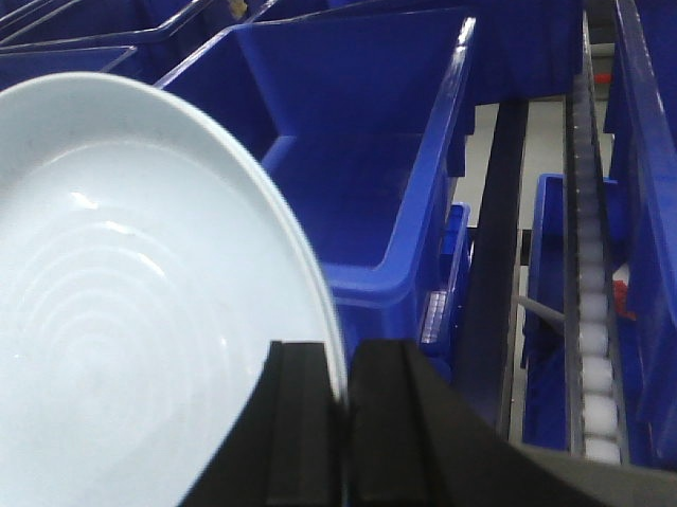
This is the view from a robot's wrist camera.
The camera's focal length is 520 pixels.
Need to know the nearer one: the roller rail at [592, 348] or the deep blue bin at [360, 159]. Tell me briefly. The roller rail, by the look of it.
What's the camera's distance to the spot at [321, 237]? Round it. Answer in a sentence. It's roughly 0.61 m from the lens.
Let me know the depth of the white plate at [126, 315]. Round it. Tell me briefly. 0.16 m, roughly.
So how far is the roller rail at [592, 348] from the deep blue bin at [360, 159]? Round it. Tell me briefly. Estimated: 0.39 m.
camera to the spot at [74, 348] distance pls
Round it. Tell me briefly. 0.17 m.
